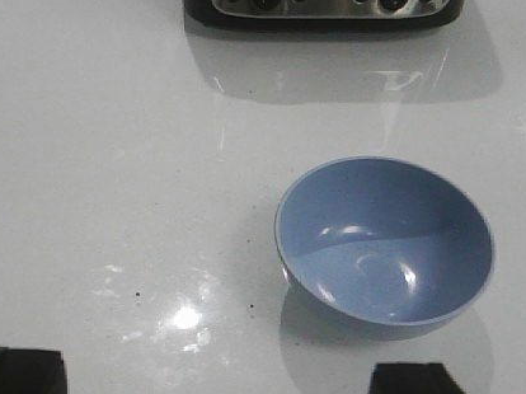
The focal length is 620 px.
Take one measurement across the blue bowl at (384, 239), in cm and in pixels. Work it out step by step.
True span ≈ 13.2 cm
Edges: (280, 207), (488, 276)
Apparent span = sqrt((488 - 280)^2 + (276 - 207)^2) = 219 px
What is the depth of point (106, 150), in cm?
51.2
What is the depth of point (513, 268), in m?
0.441
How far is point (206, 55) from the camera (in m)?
0.591
